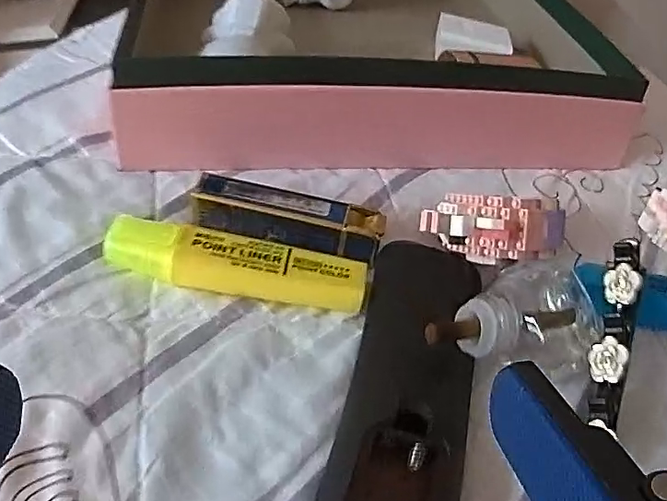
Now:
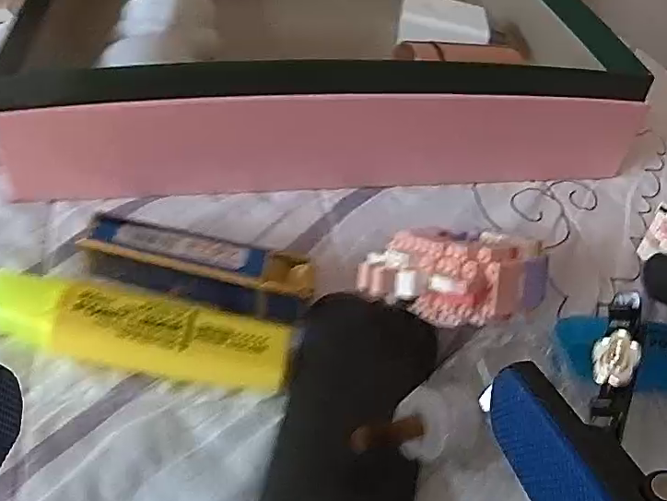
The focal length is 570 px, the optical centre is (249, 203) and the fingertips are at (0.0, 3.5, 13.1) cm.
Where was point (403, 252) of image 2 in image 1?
[454, 203]
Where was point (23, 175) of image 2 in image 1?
[130, 147]
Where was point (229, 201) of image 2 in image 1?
[306, 174]
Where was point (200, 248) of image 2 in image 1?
[292, 201]
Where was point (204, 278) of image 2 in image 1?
[298, 222]
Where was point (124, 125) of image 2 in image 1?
[225, 106]
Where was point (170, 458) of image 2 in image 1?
[274, 361]
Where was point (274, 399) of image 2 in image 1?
[355, 319]
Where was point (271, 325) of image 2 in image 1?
[350, 261]
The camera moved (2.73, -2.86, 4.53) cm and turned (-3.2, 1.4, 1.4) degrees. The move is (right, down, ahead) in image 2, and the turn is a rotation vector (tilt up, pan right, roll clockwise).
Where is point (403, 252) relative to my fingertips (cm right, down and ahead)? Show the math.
In image 1: (454, 203)
Lens distortion: small
Without the rotation = (454, 203) rotated by (3.2, -1.4, -1.4) degrees = (438, 166)
Disparity in y = 166 - 252 = -86 px
Pixels from centre = 166 - 203 = -37 px
Depth = (focal length * move down - pixels from centre * move ahead) / disparity = (570 * (-2.86) - (-37) * 4.53) / (-86) = (-1630.2 - (-167.61)) / (-86) = -1462.59 / (-86) = 17.0 cm
Right of the camera = (x - centre x) * depth / focal length = (403 - 249) * 17.0 / 570 = 4.6 cm
Down from the camera = (y - centre y) * depth / focal length = (252 - 203) * 17.0 / 570 = 1.5 cm
Offset = (right, down, depth) - fingertips = (4.6, 1.5, 17.0) - (0.0, 3.5, 13.1) = (4.6, -2.0, 3.9) cm
Between the fingers? no
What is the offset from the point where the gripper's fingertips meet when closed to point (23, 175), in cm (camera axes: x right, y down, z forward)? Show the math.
In image 1: (130, 147)
Lens distortion: too large to triangulate
Depth: about 20.9 cm
Right of the camera: about -8.8 cm
Down from the camera: about -1.1 cm
Offset = (right, down, depth) - fingertips = (-8.8, -1.1, 20.9) - (0.0, 3.5, 13.1) = (-8.8, -4.6, 7.8) cm
Between the fingers? no
